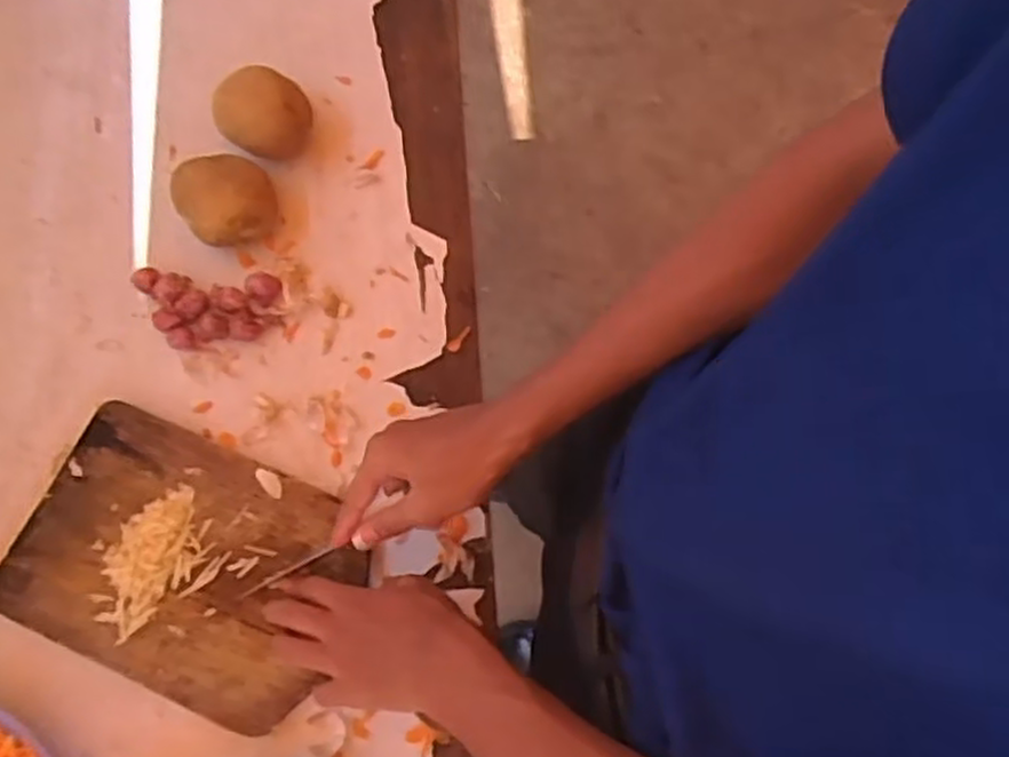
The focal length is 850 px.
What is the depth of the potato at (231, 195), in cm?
67.4
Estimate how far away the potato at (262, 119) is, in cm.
69.2
